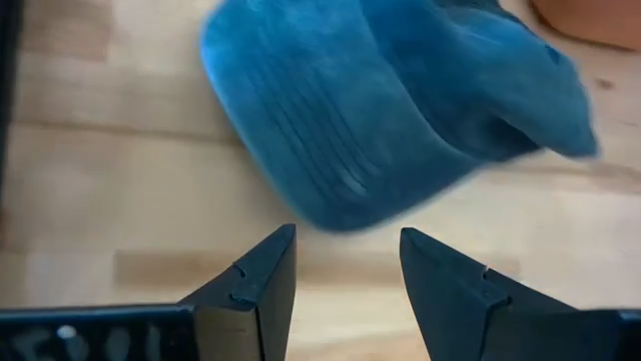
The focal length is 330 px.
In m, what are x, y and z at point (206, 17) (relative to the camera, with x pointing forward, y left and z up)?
(0.164, 0.059, 0.085)

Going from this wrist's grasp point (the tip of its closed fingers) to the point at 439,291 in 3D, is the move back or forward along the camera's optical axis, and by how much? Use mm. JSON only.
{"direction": "back", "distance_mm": 30}

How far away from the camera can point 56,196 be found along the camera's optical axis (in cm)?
14.6

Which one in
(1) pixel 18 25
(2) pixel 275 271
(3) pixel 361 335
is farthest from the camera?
(3) pixel 361 335

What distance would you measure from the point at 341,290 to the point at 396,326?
0.148 feet

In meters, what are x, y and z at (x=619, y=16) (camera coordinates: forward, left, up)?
(0.242, -0.222, 0.125)

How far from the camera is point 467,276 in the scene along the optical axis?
7.2 centimetres

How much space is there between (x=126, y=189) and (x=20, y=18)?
8.5 cm

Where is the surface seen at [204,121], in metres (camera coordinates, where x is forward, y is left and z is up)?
(0.165, 0.060, 0.032)

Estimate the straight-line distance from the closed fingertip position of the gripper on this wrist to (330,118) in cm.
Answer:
6.4

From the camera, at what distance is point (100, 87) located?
0.151m

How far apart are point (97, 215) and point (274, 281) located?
0.408ft

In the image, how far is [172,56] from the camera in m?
0.160

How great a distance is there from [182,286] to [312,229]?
0.240 feet

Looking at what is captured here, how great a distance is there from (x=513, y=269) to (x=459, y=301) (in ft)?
0.634

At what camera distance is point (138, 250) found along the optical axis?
0.513 feet

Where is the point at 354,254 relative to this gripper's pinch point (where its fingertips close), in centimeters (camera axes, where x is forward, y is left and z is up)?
(8.2, -0.8, -2.2)

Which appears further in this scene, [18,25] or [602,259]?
[602,259]

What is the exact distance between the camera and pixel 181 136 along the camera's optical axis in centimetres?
16.2

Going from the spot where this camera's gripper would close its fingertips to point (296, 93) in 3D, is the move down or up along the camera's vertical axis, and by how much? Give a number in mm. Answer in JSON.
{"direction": "up", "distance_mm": 60}

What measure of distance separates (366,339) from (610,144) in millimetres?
249

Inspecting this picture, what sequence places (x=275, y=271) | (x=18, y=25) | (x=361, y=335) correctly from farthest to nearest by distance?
(x=361, y=335), (x=18, y=25), (x=275, y=271)

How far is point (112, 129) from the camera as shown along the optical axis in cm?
15.2

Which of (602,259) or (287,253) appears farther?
(602,259)

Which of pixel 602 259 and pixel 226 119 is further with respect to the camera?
pixel 602 259

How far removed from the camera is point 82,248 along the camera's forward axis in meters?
0.149

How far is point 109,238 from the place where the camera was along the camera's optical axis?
153 mm
